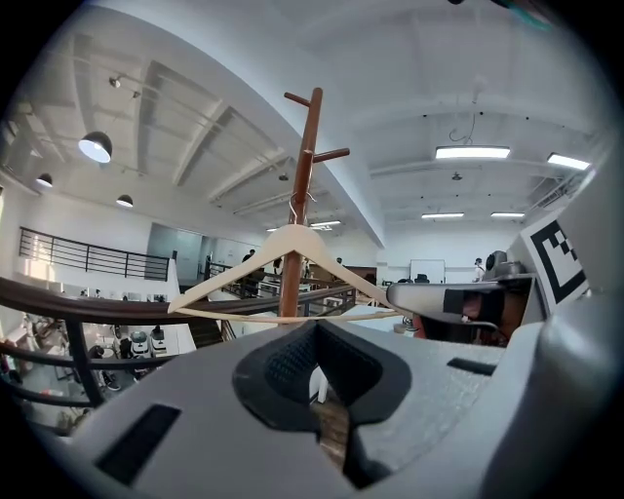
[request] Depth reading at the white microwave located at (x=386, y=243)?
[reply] This photo doesn't show any white microwave.
[request] Where in the image do you see a rack, and how far from the camera (in feet)?
[reply] (x=300, y=185), 1 ft
[request] Now find how far the spot at (x=206, y=159) is from the spot at (x=392, y=255).
[reply] about 25 ft
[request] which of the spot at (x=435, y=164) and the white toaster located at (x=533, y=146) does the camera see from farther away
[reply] This photo doesn't show any white toaster.
